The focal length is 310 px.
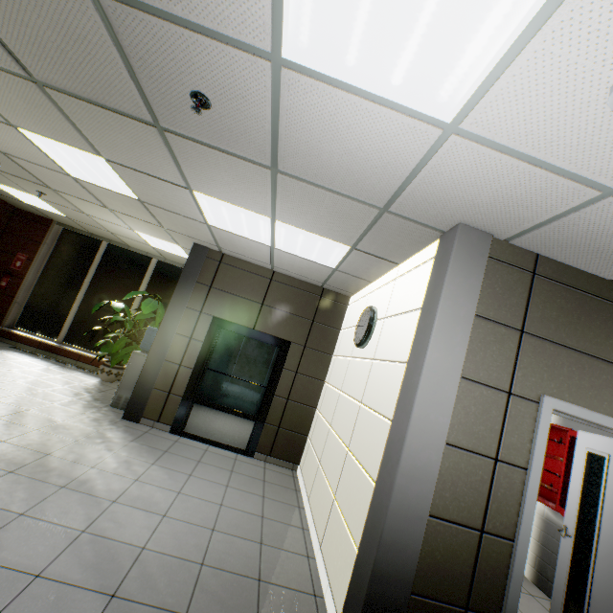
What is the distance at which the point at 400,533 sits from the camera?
82.3 inches

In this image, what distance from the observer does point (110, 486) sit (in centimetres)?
322

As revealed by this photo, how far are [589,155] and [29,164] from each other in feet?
20.6

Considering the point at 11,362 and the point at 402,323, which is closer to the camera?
the point at 402,323

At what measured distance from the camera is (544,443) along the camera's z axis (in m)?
2.27

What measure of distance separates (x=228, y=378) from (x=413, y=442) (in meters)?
6.43

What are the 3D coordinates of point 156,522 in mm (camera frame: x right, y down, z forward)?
(-1414, 2037, 2891)

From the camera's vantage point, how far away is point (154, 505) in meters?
3.14

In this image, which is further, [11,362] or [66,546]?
[11,362]

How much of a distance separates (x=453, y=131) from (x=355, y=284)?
3412 millimetres

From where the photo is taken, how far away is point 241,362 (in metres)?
8.01

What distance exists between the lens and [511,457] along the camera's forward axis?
2283 millimetres

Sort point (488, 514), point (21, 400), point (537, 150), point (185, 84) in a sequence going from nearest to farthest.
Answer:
point (537, 150)
point (185, 84)
point (488, 514)
point (21, 400)

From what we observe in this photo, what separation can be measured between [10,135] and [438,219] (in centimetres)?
493

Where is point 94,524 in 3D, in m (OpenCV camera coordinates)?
(-1.81, 1.86, 2.61)

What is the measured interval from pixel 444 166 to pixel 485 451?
6.69ft

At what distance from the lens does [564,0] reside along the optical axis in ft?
3.46

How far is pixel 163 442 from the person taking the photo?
15.5ft

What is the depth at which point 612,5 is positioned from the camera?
1026 mm

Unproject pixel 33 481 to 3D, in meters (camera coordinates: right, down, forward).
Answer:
(-2.59, 1.65, 2.90)

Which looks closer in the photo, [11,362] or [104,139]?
[104,139]

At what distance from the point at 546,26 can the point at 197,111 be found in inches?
74.2

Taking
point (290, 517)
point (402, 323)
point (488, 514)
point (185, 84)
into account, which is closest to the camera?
point (185, 84)
